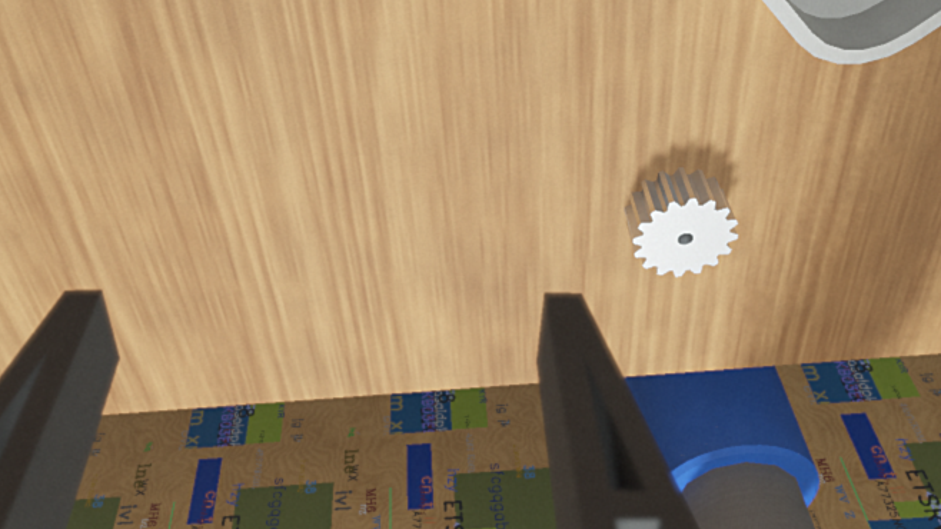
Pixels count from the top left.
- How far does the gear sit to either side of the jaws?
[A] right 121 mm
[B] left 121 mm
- A
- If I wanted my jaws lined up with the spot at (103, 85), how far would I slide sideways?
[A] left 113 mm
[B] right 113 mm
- A
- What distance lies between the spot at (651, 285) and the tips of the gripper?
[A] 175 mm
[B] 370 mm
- B
